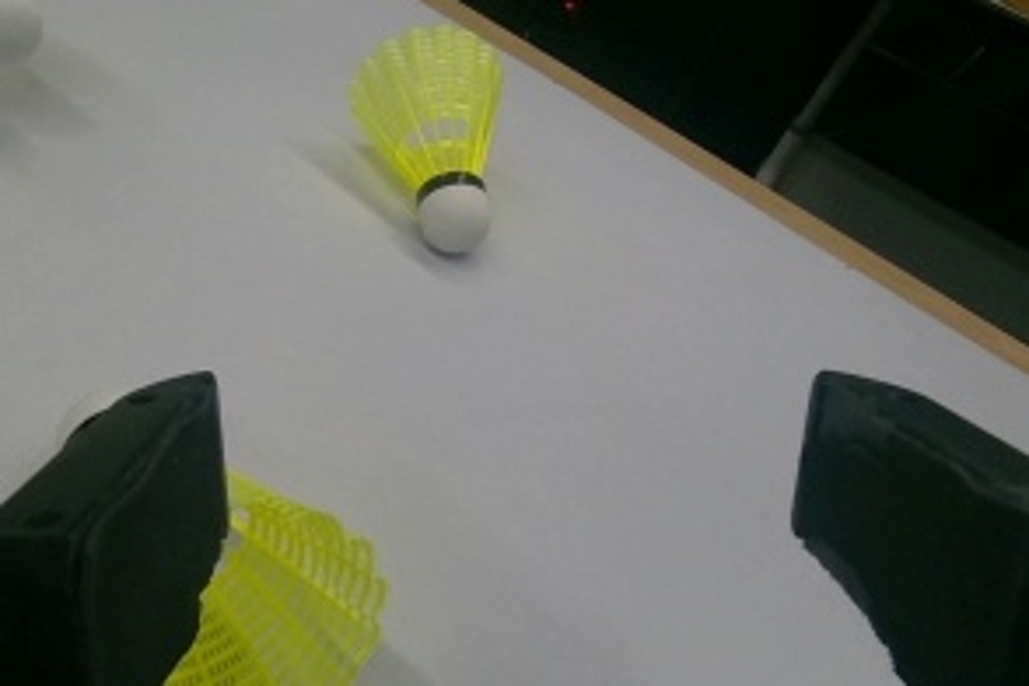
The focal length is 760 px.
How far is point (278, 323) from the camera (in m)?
0.232
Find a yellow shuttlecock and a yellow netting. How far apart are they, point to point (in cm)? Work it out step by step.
Yellow shuttlecock: at (425, 85), depth ≈ 28.4 cm
Yellow netting: at (299, 589), depth ≈ 14.9 cm
Offset in the image plane ≈ 15.0 cm
Depth offset = 28.4 - 14.9 = 13.5 cm
Total distance = sqrt(offset in the image plane^2 + depth offset^2) = sqrt(15.0^2 + 13.5^2) = 20.2 cm
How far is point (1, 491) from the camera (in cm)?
16.5
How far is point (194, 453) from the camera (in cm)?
8.5
